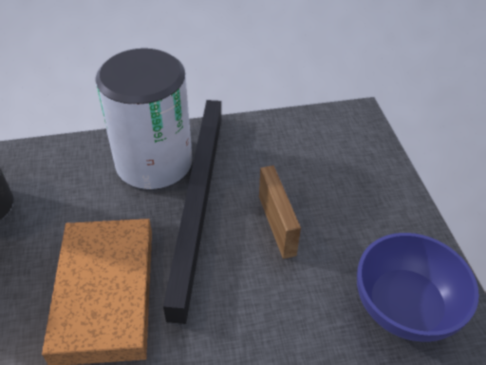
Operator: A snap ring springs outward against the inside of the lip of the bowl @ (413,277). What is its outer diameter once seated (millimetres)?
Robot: 83 millimetres
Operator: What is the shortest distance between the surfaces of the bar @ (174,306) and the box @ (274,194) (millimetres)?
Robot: 47 millimetres
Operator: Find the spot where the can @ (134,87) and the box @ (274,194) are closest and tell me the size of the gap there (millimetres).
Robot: 72 millimetres
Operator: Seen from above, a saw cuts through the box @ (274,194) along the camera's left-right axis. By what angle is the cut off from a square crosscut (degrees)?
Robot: 16 deg
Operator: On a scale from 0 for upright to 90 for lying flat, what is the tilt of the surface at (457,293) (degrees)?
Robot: 32 deg
